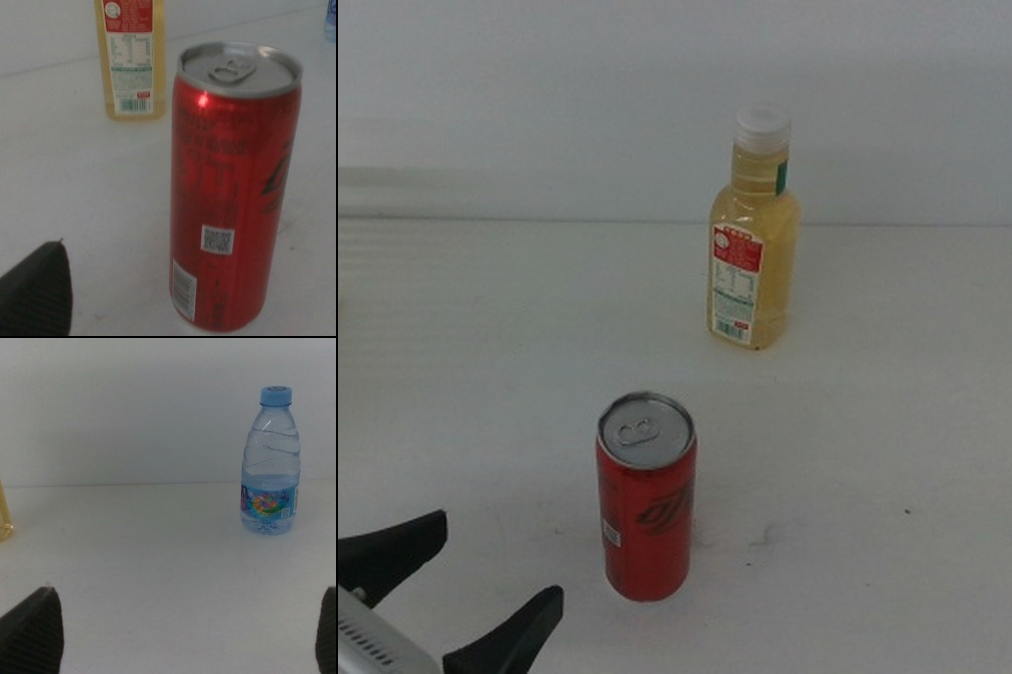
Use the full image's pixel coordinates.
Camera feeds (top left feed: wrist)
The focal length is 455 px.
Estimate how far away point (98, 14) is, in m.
0.389
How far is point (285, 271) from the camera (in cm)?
29.7
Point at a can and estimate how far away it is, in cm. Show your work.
Position in the image: (232, 190)
Edge pixels: (171, 182), (284, 192)
Span in pixels = √((284 − 171)² + (192 − 182)²) = 113 px
Real span ≈ 5.2 cm
Depth = focal length × real span ÷ span in pixels = 455 × 5.2 ÷ 113 = 20.9 cm
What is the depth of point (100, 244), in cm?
31.6
